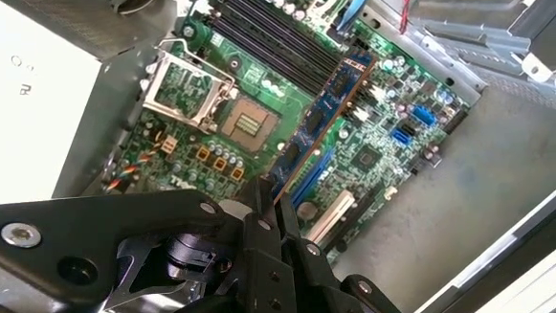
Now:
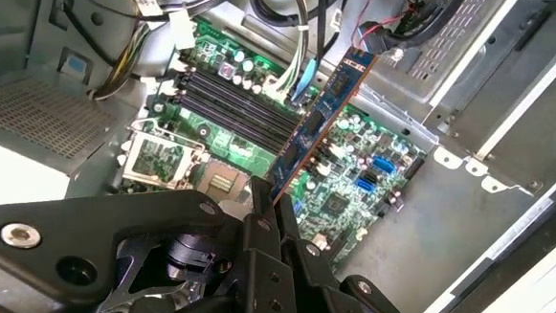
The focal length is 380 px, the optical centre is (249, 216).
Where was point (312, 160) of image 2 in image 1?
[349, 104]
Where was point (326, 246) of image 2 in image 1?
[353, 203]
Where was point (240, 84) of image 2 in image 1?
[282, 8]
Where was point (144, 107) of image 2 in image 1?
[171, 32]
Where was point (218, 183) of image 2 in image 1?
[245, 124]
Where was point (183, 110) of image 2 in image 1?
[215, 36]
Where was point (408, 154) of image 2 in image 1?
[450, 105]
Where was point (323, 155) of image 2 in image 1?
[363, 97]
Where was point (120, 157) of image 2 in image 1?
[143, 81]
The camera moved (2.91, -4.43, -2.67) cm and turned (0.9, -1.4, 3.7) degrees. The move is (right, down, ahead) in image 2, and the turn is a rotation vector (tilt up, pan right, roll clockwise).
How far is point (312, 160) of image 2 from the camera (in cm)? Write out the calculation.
Match in image 1: (349, 104)
Lens distortion: small
Corrected for the turn = (349, 104) rotated by (-0.9, 1.4, -3.7) degrees = (351, 103)
Parallax in y = 103 − 160 = -57 px
Pixels from centre = 103 − 216 = -113 px
Depth = (focal length × move down − pixels from centre × move ahead) ÷ parallax = (380 × (-4.43) − (-113) × (-2.67)) ÷ (-57) = (-1683.4 − 301.71) ÷ (-57) = -1985.11 ÷ (-57) = 34.8 cm
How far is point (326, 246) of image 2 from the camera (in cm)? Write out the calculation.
Match in image 1: (353, 203)
Lens distortion: small
Corrected for the turn = (353, 203) rotated by (-0.9, 1.4, -3.7) degrees = (362, 202)
Parallax in y = 202 − 246 = -44 px
Pixels from centre = 202 − 216 = -14 px
Depth = (focal length × move down − pixels from centre × move ahead) ÷ parallax = (380 × (-4.43) − (-14) × (-2.67)) ÷ (-44) = (-1683.4 − 37.38) ÷ (-44) = -1720.78 ÷ (-44) = 39.1 cm
